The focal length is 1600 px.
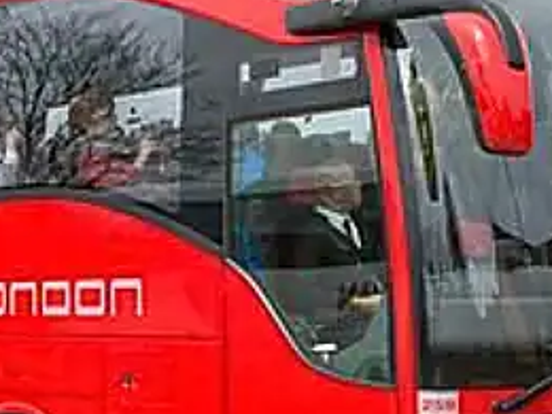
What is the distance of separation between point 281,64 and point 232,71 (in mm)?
309

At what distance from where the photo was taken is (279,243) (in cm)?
696

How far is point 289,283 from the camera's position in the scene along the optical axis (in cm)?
689

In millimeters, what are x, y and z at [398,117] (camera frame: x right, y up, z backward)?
(490, 360, -6572)

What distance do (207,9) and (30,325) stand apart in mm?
1969

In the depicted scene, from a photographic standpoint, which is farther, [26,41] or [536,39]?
[26,41]

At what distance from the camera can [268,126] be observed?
23.2 feet

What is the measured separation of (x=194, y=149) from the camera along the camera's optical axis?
292 inches

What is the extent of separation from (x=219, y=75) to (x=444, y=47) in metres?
1.26

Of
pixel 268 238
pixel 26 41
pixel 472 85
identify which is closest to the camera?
pixel 472 85

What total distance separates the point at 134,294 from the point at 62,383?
0.74 metres

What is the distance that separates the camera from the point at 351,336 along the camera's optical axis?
6623 mm

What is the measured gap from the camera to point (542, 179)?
6754mm

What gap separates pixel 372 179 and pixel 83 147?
202cm

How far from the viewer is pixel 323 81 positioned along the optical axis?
6832 mm

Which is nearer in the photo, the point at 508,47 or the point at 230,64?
the point at 508,47

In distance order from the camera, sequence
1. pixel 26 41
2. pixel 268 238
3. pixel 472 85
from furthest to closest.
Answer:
pixel 26 41 > pixel 268 238 > pixel 472 85

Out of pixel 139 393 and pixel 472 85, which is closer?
pixel 472 85

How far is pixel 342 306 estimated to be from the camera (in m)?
6.66

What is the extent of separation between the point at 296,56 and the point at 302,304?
1079 millimetres

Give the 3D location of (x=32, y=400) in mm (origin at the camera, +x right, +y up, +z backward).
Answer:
(-1263, -1005, -8204)

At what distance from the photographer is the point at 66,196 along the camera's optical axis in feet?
26.5

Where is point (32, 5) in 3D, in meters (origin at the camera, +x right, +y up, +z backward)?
(-1.30, 1.08, -8.49)
